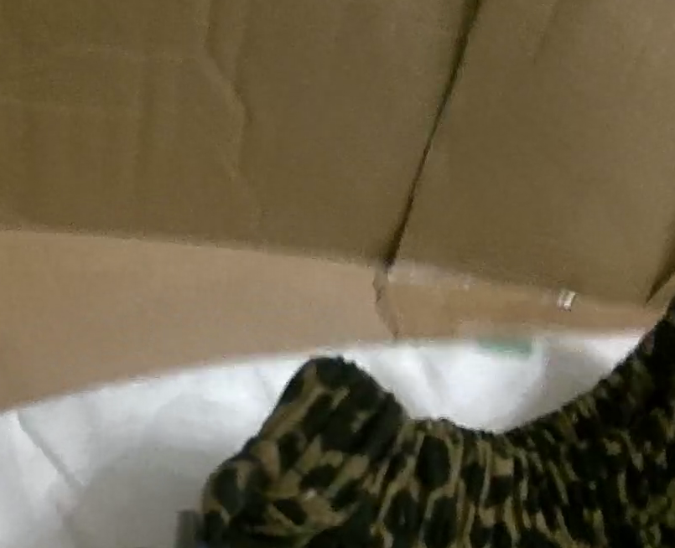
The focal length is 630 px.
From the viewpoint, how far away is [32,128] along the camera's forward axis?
0.269 metres

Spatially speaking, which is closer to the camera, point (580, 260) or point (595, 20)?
point (595, 20)

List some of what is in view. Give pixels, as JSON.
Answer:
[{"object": "leopard-print garment", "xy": [586, 485]}]

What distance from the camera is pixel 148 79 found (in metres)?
0.262

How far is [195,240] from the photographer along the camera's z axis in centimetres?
33.2

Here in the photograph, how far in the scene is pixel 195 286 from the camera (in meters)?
0.311

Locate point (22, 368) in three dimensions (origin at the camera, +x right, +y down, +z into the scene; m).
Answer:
(-0.138, 0.040, 0.245)

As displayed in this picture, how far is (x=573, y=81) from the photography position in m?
0.276

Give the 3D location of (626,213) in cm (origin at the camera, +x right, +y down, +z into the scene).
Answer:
(17.1, -4.0, 33.6)

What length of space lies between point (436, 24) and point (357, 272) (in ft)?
0.473

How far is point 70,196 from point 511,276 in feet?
0.836

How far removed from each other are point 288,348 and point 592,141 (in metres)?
0.191

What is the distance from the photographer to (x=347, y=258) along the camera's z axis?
1.133 ft

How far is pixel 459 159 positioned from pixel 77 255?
20.4cm

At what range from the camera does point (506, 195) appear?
32.2 cm

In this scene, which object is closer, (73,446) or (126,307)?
(73,446)

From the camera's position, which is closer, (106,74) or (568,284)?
(106,74)

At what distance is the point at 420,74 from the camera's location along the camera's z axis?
0.270 meters
